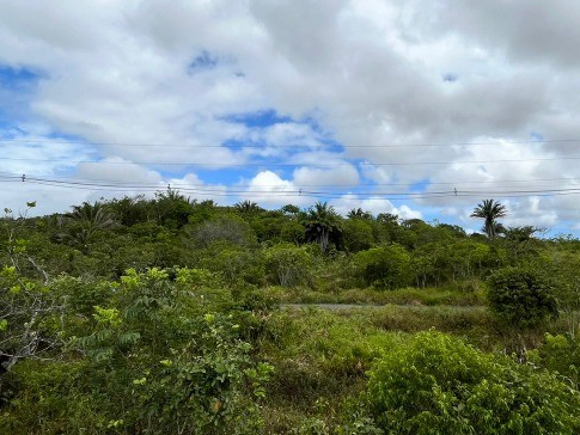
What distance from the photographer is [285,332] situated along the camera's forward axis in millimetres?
8880

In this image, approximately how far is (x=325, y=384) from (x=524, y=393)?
411 cm

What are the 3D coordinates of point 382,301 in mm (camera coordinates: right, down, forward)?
(4140, 3749, 17769)

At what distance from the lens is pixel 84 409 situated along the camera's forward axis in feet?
14.0

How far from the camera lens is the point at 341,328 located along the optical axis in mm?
10568

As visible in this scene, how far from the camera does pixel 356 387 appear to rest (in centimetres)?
668

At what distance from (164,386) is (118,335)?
58cm

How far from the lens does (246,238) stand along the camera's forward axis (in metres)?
31.3

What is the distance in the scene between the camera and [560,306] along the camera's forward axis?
400 inches

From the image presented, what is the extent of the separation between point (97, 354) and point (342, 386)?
447 centimetres

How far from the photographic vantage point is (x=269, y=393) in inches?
253

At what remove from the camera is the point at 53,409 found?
4926 mm

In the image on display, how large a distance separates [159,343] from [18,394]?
123 inches

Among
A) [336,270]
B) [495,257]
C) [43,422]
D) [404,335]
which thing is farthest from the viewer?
[336,270]

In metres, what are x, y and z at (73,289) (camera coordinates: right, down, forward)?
(-2.35, 0.79, 4.58)

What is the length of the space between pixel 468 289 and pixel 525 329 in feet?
26.2

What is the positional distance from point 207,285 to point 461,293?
1373cm

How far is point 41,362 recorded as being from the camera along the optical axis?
5.84 metres

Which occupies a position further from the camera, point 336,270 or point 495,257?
point 336,270

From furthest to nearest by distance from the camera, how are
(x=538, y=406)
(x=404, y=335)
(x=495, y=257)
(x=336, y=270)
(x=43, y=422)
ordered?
1. (x=336, y=270)
2. (x=495, y=257)
3. (x=404, y=335)
4. (x=43, y=422)
5. (x=538, y=406)

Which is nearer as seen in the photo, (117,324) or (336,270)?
(117,324)

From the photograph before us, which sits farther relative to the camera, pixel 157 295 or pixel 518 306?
pixel 518 306

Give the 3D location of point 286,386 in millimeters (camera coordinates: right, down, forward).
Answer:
(-38, 2816, 6781)
